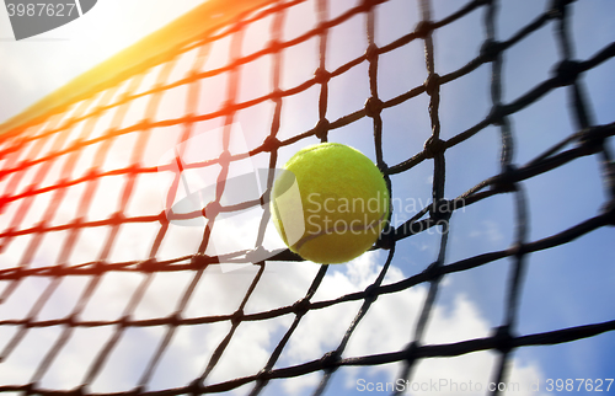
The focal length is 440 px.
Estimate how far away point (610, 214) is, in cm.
18.6
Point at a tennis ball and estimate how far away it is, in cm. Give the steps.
Position in the image: (330, 203)
Opposite edges: (327, 263), (331, 143)
Apparent size = √((331 - 327)² + (263 - 143)²) = 120 px
True size ≈ 6.7 cm
Distance from the camera = focal length × true size / apparent size = 440 × 6.7 / 120 = 24.6 cm
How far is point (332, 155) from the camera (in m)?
0.25
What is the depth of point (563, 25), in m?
0.23
